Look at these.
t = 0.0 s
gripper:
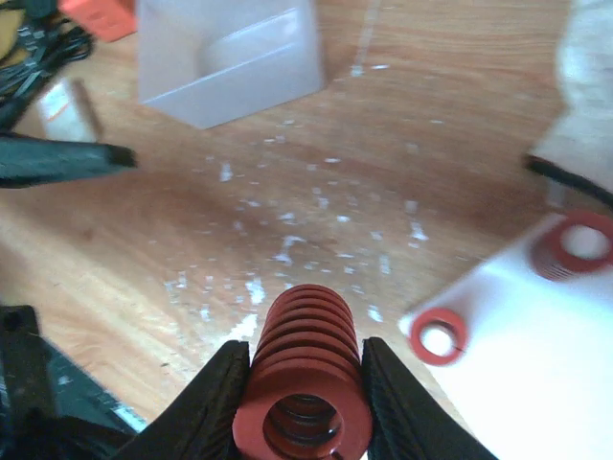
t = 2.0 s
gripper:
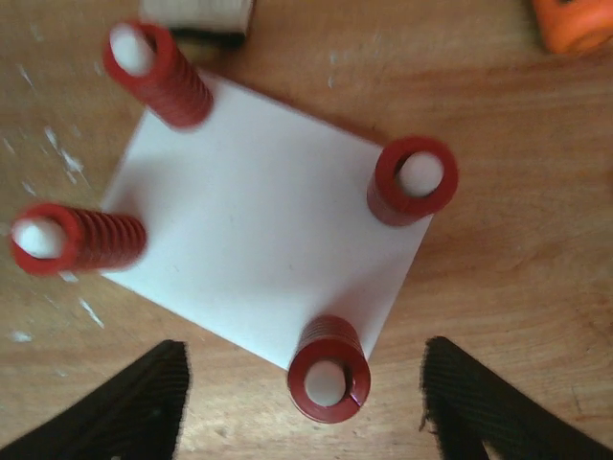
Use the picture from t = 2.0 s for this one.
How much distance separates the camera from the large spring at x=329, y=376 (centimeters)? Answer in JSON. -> {"answer_cm": 12.6}
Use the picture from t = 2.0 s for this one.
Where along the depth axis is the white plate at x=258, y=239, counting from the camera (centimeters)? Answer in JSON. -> {"answer_cm": 18.9}
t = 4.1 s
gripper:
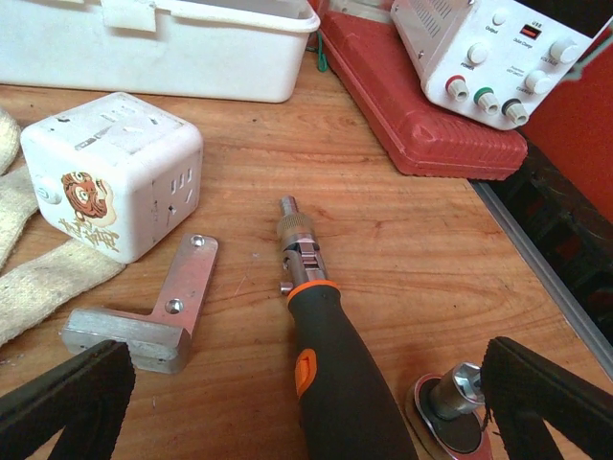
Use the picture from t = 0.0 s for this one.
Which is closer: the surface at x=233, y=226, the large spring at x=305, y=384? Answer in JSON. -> {"answer": "large spring at x=305, y=384"}
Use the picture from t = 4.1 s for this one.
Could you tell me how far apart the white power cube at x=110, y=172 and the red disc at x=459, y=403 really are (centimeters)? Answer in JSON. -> {"answer_cm": 16.6}
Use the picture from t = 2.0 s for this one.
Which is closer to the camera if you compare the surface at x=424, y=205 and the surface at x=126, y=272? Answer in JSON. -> {"answer": "surface at x=424, y=205"}
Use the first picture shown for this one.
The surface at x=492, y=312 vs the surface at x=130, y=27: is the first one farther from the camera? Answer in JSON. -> {"answer": false}
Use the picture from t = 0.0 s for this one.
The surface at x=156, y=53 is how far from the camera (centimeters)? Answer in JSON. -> {"answer_cm": 31.7}
